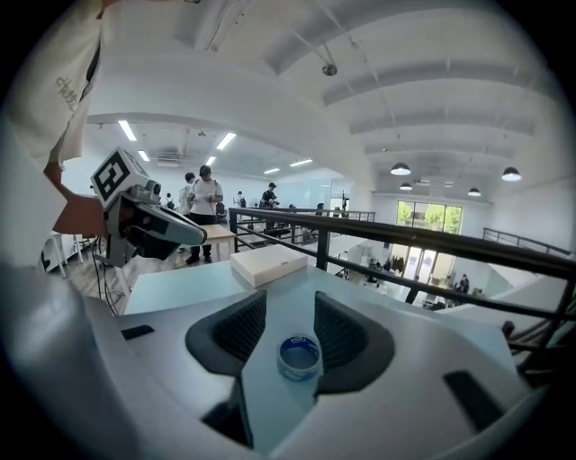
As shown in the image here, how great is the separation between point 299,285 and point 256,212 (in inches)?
36.26

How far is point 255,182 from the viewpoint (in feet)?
21.625

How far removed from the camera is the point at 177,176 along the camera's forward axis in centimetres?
527.3

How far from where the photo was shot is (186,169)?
545.9 centimetres

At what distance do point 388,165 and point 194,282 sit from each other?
714.7cm

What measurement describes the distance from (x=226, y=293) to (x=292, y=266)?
29.9 cm

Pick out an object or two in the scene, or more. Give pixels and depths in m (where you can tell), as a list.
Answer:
- tape (299, 357)
- box (267, 263): 0.566 m

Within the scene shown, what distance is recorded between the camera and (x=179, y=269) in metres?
0.528

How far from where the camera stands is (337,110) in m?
2.767

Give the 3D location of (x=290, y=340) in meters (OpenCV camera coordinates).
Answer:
(0.001, 0.233, 0.237)

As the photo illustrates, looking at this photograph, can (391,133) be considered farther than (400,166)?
Yes

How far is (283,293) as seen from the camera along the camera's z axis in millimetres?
460

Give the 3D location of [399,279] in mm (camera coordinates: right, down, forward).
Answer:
(482, 228, 486)

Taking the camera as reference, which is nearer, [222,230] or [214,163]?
[222,230]

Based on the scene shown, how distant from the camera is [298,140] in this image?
2429mm

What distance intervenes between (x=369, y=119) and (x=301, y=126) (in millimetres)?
2314

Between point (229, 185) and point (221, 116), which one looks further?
point (229, 185)

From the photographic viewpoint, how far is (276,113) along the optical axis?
1973 mm
